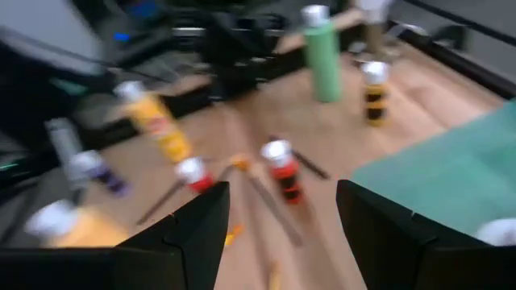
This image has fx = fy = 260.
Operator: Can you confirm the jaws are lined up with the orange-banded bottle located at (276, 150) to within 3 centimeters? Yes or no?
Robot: No.
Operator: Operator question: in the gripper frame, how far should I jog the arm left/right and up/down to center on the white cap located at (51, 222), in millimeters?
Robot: left: 219; down: 104
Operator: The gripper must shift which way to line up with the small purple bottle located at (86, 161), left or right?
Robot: left
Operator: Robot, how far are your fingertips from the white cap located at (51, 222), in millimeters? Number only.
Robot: 269
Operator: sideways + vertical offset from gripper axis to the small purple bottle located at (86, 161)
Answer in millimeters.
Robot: left: 305; down: 120
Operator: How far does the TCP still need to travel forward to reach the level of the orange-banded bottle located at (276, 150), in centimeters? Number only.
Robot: 19.2
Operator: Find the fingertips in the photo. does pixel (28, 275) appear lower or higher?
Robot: Lower.
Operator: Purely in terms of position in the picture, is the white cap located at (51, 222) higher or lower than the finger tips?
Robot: Lower.
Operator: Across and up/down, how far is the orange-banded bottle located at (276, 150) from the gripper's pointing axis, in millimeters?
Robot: right: 6; down: 58
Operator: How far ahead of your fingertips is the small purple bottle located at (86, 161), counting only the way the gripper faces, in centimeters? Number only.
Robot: 29.8
